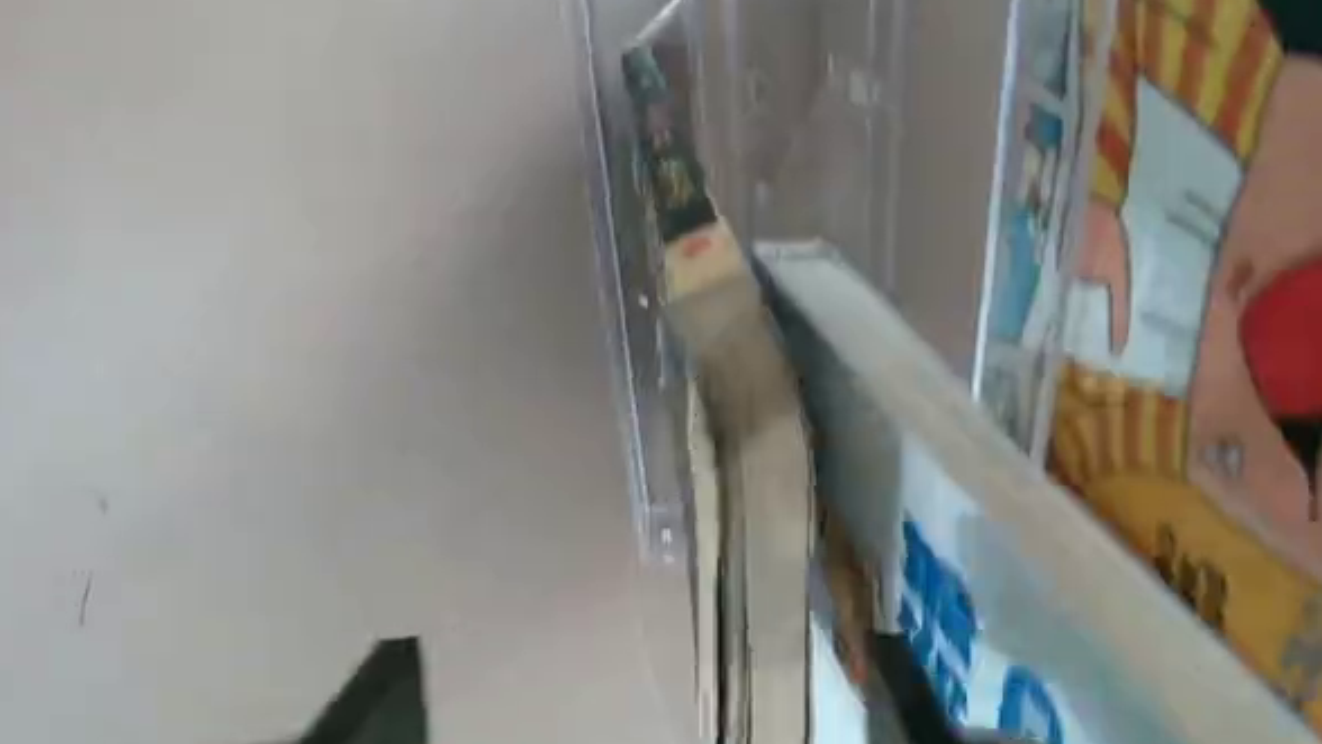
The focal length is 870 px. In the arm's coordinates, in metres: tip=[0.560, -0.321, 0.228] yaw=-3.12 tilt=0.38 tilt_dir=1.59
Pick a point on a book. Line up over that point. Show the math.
Book: pixel (740, 479)
Where the gripper would land: (678, 219)
Offset right in the image ≈ 0.016 m
Offset up in the image ≈ 0.031 m (measured parallel to the ground, though from here the point appears below the landing spot)
Image right, in the arm's axes = (cos(yaw), sin(yaw)) = (cos(-3.12), sin(-3.12)) = (-1.000, -0.022)
Image up, in the arm's axes = (-sin(yaw), cos(yaw)) = (0.022, -1.000)
Move = offset right × image right + offset up × image up = 0.016 × (-1.000, -0.022) + 0.031 × (0.022, -1.000) = (-0.015, -0.031) m
New position = tip + move = (0.560, -0.321) + (-0.015, -0.031) = (0.545, -0.352) m
Length of the move = √((-0.015)² + (-0.031)²) = 0.034 m
Lined up already (within 0.02 m)? 0.034 ≥ 0.02, so no
